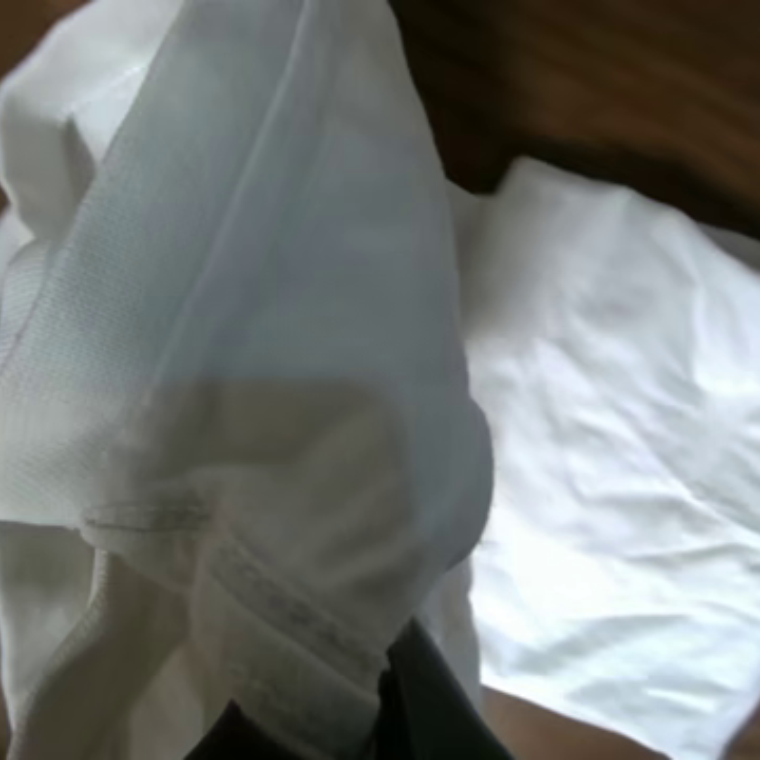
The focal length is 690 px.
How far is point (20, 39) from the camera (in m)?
0.250
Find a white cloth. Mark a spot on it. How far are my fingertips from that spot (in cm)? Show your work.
Where the fingertips would meet: at (342, 624), depth ≈ 9.5 cm
White cloth: at (716, 397), depth ≈ 23.9 cm
Forward = object depth - fingertip depth = 23.9 - 9.5 = 14.4 cm
Right of the fingertips ≈ 13.0 cm
Down from the fingertips ≈ -2.8 cm
Straight-line distance = √(forward² + right² + down²) = √(14.4² + 13.0² + (-2.8)²) = 19.6 cm
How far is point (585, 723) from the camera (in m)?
0.292
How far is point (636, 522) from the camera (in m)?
0.263
